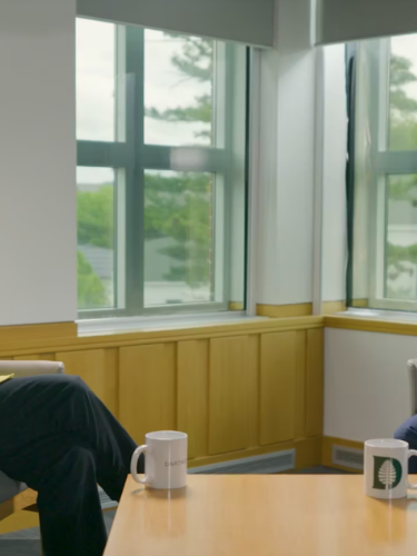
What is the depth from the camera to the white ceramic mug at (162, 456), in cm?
182.0
